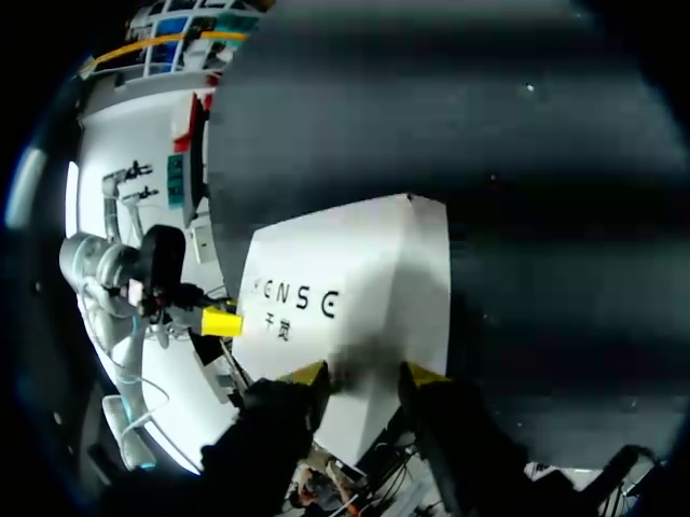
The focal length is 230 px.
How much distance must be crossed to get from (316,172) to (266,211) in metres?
0.13

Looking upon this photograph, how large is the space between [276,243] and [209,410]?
392.7 cm

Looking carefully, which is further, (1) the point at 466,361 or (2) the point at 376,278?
(1) the point at 466,361

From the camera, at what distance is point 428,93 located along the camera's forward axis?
105 mm

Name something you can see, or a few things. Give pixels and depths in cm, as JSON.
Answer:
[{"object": "printed panel", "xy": [297, 280], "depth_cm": 15.2}, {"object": "box", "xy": [345, 291], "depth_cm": 11.9}]

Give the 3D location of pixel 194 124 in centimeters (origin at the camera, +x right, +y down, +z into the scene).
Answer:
(-90.2, -82.8, 75.7)

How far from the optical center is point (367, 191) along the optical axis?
6.44 inches

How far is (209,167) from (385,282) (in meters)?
0.69

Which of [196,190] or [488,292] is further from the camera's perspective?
[196,190]

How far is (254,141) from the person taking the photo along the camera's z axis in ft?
0.88

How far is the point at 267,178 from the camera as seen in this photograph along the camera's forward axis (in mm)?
263

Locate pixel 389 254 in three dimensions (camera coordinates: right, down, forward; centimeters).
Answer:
(1.4, -1.0, 10.4)

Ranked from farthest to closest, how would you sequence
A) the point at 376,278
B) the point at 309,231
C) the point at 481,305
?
the point at 309,231, the point at 481,305, the point at 376,278

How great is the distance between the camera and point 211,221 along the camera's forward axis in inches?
22.66

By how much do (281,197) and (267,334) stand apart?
0.16 m

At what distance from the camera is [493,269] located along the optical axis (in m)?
0.12

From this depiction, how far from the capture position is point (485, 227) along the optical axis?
0.372 feet

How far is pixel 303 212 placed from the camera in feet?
0.74
